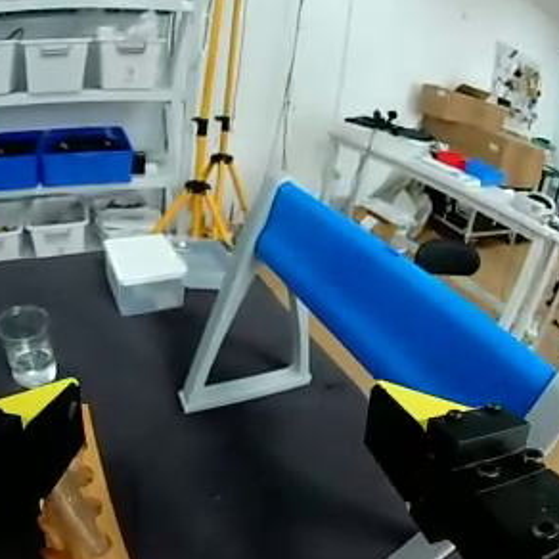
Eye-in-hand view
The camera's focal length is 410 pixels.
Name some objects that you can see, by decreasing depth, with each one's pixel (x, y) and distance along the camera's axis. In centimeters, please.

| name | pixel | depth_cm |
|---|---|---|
| cardboard box | [454, 106] | 269.0 |
| cardboard box | [523, 163] | 255.9 |
| white table | [404, 156] | 198.5 |
| white storage bin | [54, 224] | 178.3 |
| blue box | [67, 156] | 160.5 |
| white storage bin | [125, 64] | 155.7 |
| white storage bin | [60, 64] | 143.4 |
| white storage bin | [146, 274] | 57.6 |

